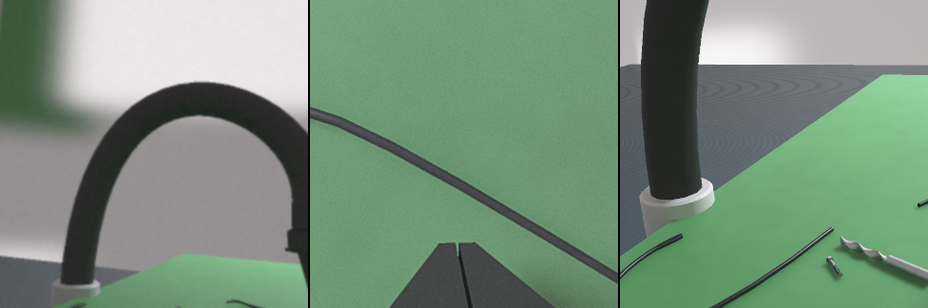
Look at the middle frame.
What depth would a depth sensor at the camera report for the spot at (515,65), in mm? 168
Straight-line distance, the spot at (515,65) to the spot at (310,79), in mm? 86
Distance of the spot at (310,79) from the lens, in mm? 158
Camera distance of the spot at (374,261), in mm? 186
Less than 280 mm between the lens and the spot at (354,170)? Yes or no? Yes.
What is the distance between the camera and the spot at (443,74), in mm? 165
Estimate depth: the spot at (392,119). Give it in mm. 167
